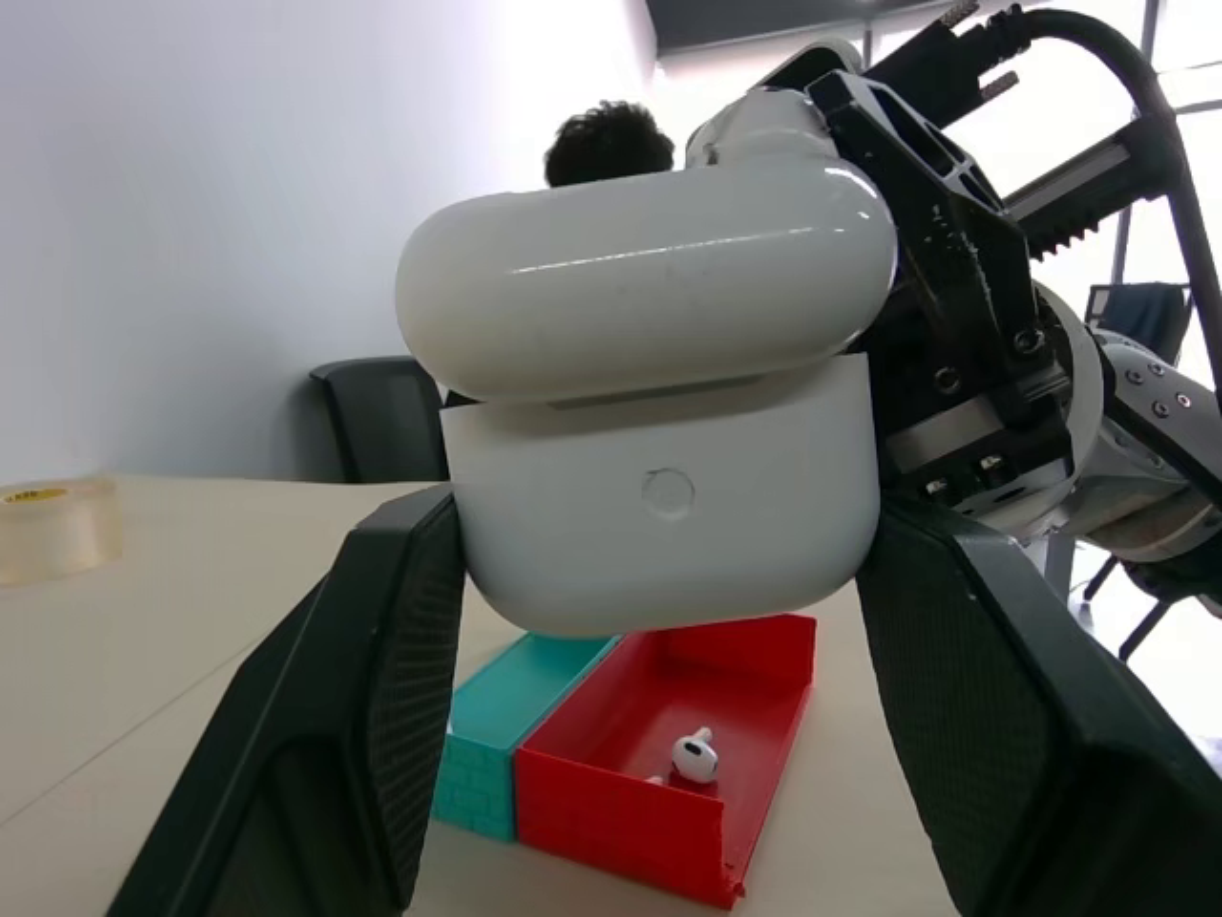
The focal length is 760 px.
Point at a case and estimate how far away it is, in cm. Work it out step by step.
Location: (657, 459)
Endpoints: (463, 530), (876, 476)
Apparent size = sqrt((876 - 463)^2 + (530 - 476)^2) = 417 px
Physical size ≈ 4.9 cm
Distance from the camera = focal length * physical size / apparent size = 760 * 4.9 / 417 = 8.9 cm
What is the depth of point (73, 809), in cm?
28.2
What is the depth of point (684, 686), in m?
0.356
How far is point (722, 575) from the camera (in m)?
0.086
